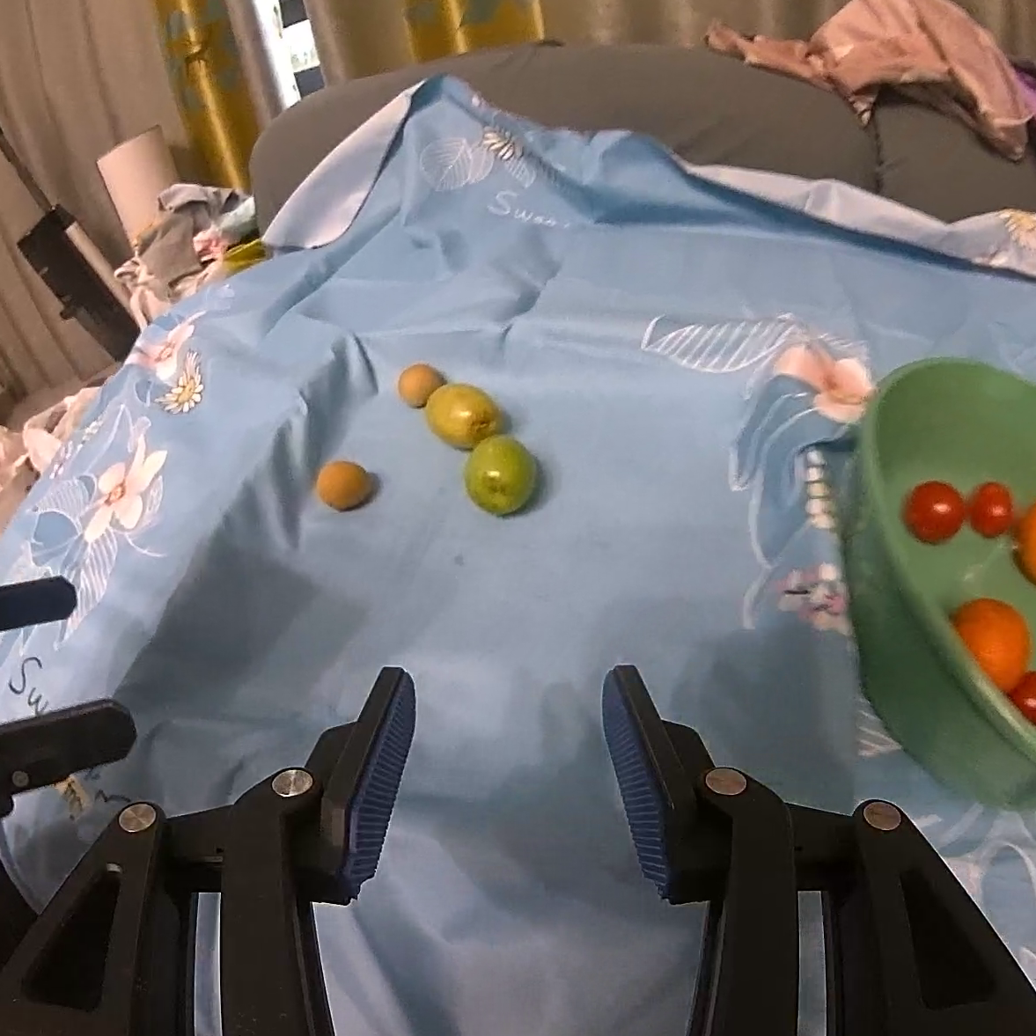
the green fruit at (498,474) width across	3.6 centimeters
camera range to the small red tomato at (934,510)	19.6 centimeters
